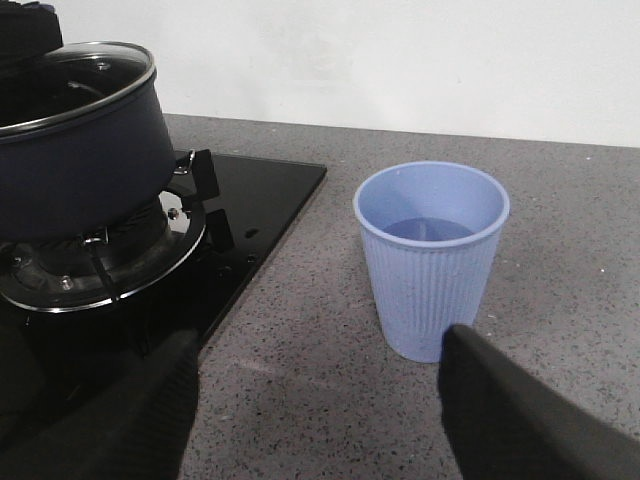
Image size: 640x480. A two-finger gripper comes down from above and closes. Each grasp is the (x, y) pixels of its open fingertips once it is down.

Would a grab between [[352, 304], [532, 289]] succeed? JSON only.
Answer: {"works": false, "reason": "slips"}

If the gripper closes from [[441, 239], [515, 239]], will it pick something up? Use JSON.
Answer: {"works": true}

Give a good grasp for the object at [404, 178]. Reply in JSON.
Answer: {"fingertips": [[351, 252], [504, 246]]}

